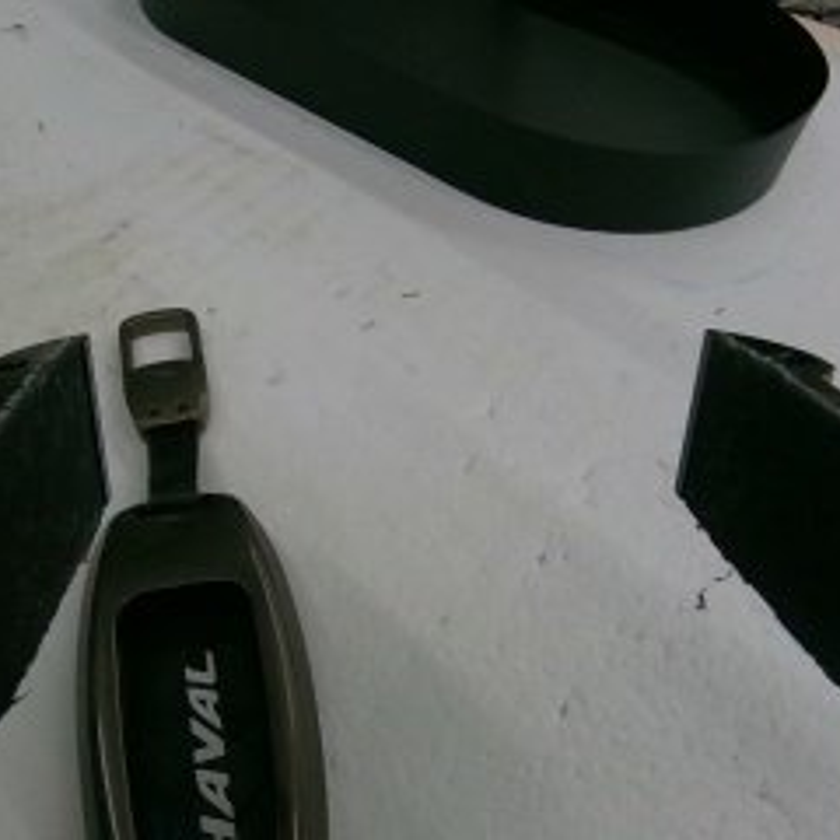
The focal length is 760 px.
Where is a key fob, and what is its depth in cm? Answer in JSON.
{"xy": [201, 736], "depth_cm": 12.8}
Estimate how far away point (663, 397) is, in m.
0.199
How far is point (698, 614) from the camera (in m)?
0.161
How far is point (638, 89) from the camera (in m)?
0.300
